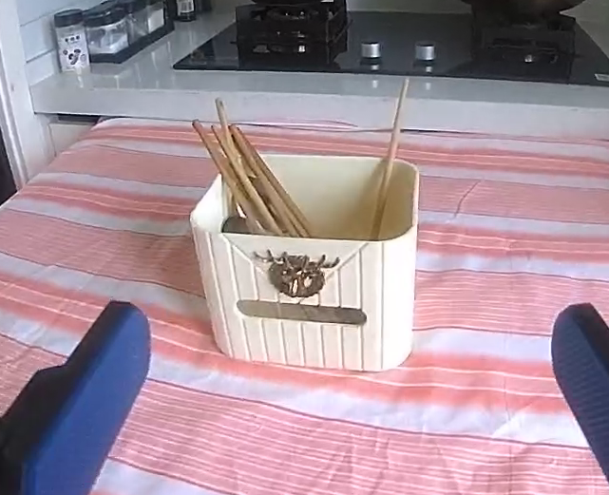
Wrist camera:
Q1. Please verify whether the lens is less than 20 cm from the cream utensil holder seen at (310, 262). It may not be in the frame, in which case answer "NOT_FOUND".
A1. no

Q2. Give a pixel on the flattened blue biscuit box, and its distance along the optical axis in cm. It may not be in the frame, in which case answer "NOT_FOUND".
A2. NOT_FOUND

Q3. Where along the depth axis is the striped tablecloth seen at (359, 457), counting from the camera? In cm, please. Roughly is fine. It may not be in the frame, in which case answer "NOT_FOUND".
A3. 39 cm

